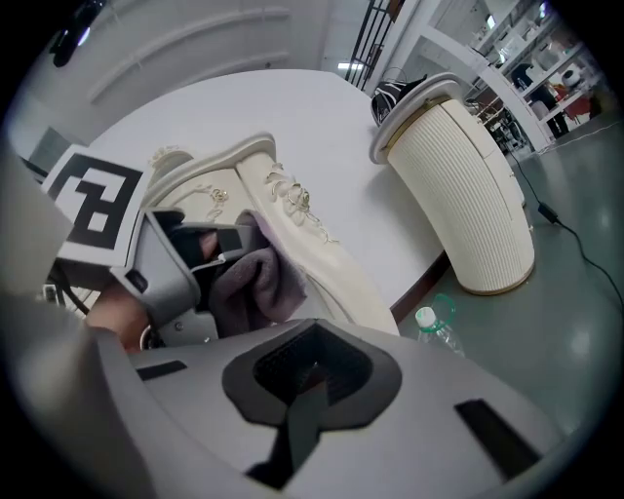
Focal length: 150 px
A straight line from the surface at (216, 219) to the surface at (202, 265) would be 12.7 cm long.
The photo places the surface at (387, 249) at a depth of 69.3 cm.
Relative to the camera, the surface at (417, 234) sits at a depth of 74.5 cm.
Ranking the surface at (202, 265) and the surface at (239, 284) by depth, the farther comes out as the surface at (239, 284).
